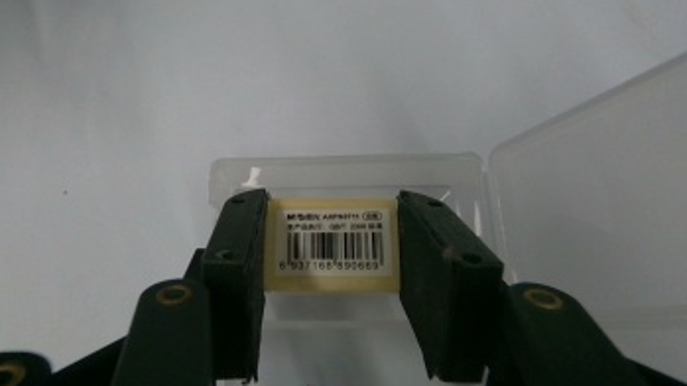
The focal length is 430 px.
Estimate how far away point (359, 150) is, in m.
0.136
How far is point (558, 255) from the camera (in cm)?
11.1
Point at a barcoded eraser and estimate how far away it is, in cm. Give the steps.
Position in the image: (331, 255)
Edge pixels: (331, 199), (331, 292)
Size in pixels = 292 - 199 = 93 px
Actual size ≈ 1.9 cm
Distance = focal length × actual size / size in pixels = 430 × 1.9 / 93 = 8.8 cm
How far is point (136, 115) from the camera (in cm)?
14.6
